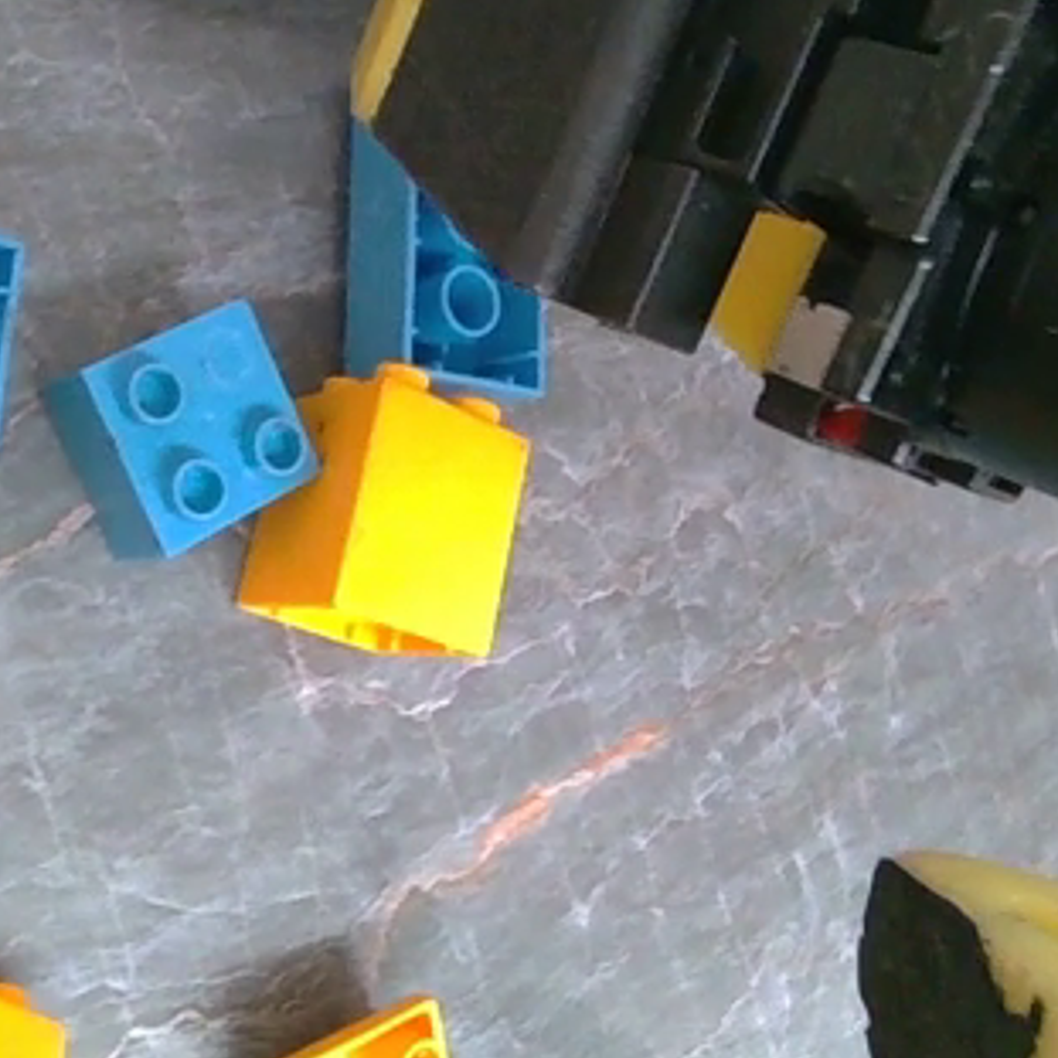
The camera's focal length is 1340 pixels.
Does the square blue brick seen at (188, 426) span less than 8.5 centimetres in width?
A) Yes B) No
A
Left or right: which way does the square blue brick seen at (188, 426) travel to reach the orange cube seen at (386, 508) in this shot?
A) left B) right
B
